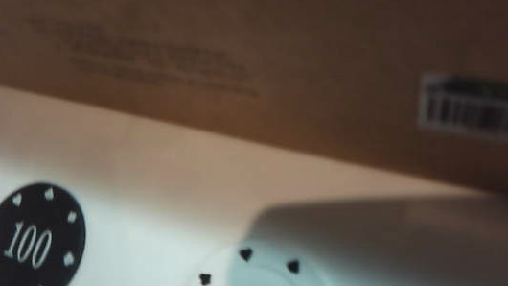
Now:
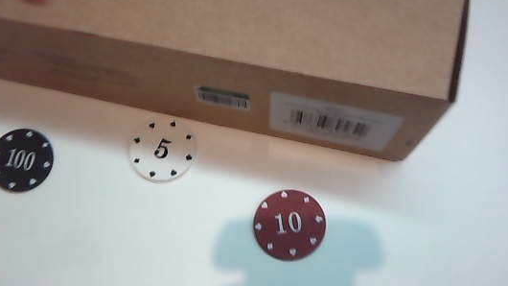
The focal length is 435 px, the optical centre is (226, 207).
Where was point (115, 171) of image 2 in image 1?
[197, 284]
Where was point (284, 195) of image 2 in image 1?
out of view
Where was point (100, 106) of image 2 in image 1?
[176, 138]
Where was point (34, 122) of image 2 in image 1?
[62, 169]
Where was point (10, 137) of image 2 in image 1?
[18, 199]
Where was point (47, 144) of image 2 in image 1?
[76, 217]
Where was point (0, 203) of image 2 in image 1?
out of view
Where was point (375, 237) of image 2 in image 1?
out of view
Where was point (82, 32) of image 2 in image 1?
out of view
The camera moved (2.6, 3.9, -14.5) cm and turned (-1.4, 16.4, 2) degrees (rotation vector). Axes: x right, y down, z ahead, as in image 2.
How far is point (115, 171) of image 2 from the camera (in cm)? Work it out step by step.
In image 1: (197, 284)
Lens distortion: small
Corrected for the turn = (197, 284) rotated by (1.4, -16.4, -2) degrees = (69, 281)
Shift in y = 281 - 171 = 110 px
Pixels from centre = 281 - 207 = 74 px
Depth = (focal length × move down - pixels from centre × move ahead) / shift = (435 × 3.9 - 74 × (-14.5)) / 110 = (1696.5 - (-1073)) / 110 = 2769.5 / 110 = 25.2 cm
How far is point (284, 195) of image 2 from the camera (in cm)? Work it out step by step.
In image 1: out of view, so can't triangulate
Depth by eye ≈ 23.9 cm
